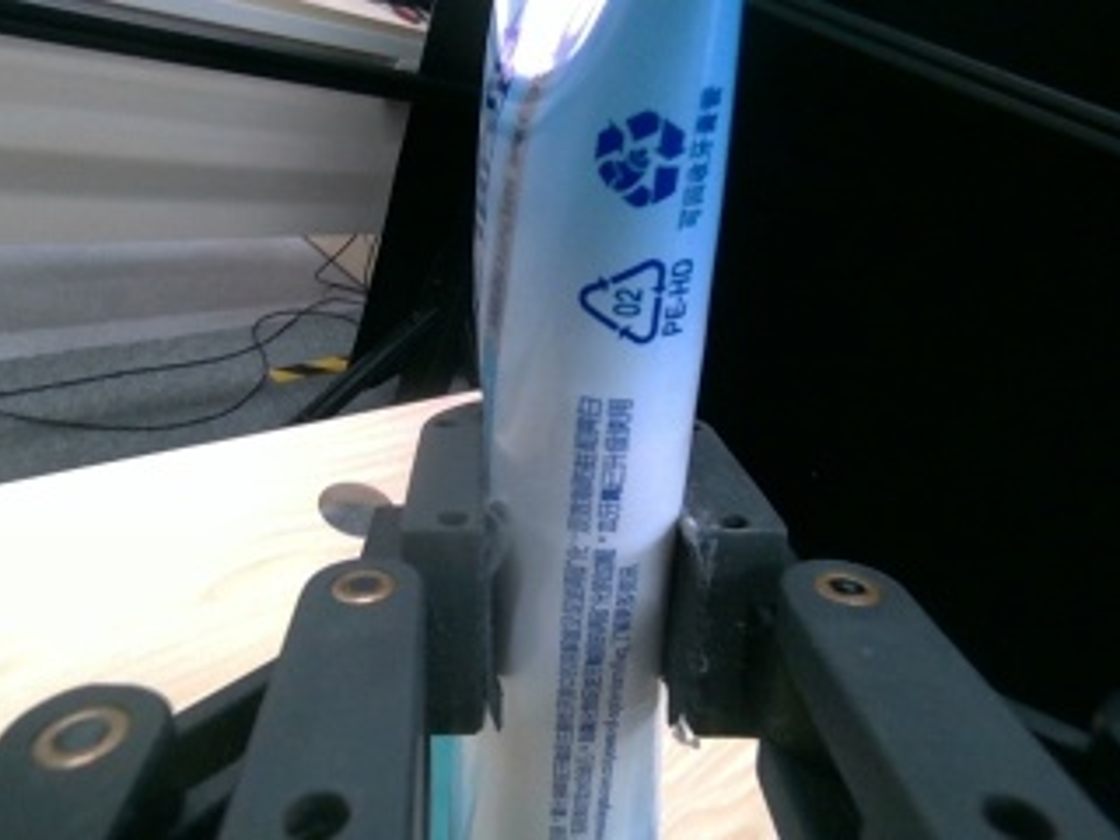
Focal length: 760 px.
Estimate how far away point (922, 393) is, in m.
1.019
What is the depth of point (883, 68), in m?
0.990
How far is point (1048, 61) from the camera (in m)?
0.872
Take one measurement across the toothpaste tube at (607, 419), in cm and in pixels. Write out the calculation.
True size ≈ 2.1 cm
Edges: (488, 409), (691, 427)
Size in the image = √((691 − 488)² + (427 − 409)²) = 204 px
